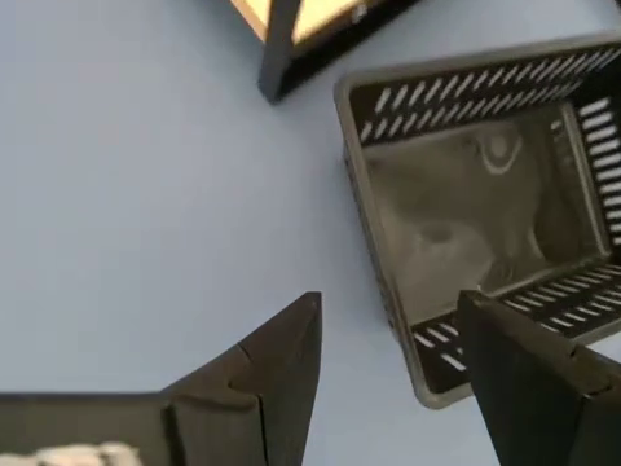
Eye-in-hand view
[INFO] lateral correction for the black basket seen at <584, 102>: Right.
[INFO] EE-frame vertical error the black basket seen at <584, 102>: Up by 0.044 meters.
